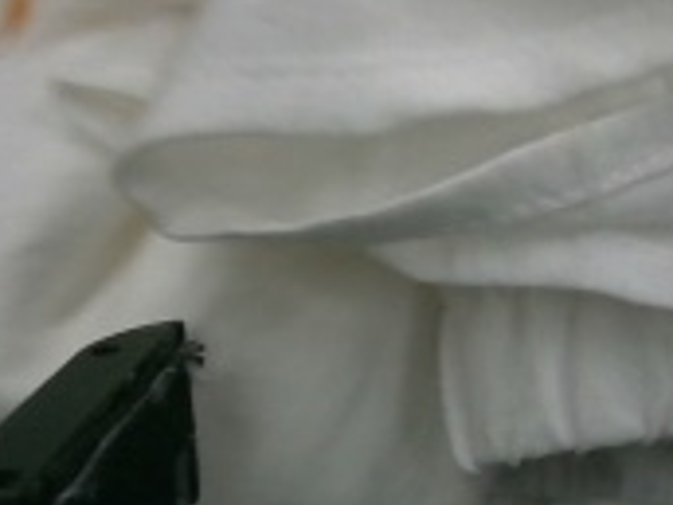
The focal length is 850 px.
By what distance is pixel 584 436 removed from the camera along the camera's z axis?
98 millimetres

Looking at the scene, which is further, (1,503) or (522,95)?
(522,95)

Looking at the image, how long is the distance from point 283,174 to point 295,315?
2.7 centimetres

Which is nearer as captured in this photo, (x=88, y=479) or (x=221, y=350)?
(x=88, y=479)

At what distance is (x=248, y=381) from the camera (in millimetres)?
119

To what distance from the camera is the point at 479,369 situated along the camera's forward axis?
0.343 feet

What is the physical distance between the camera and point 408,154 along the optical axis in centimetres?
9.6

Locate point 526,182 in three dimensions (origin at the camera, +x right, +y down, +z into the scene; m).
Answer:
(0.020, -0.007, 0.089)

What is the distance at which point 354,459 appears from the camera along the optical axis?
12.2cm

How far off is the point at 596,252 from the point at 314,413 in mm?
48

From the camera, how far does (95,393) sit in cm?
8.4

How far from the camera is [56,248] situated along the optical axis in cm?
13.0

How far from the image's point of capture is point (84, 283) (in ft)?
0.433

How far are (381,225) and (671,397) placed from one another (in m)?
0.041

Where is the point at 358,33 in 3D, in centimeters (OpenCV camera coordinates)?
(0.3, -2.5, 9.9)

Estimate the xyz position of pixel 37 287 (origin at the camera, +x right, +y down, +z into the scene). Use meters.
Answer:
(-0.043, 0.005, 0.128)

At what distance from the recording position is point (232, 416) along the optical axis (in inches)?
4.69

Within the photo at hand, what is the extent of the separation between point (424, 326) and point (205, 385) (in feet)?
0.104

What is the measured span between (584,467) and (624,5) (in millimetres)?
67

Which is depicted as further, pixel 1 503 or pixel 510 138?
pixel 510 138

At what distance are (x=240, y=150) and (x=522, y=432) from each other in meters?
0.048
